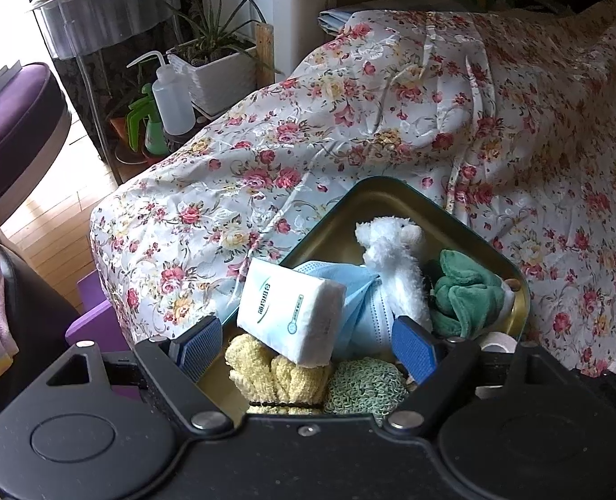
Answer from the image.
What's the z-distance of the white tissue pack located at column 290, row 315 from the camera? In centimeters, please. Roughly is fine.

19

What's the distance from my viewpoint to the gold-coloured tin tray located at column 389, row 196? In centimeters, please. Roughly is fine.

31

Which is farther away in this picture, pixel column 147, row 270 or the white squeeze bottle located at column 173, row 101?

white squeeze bottle located at column 173, row 101

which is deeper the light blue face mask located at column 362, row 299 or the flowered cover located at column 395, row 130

flowered cover

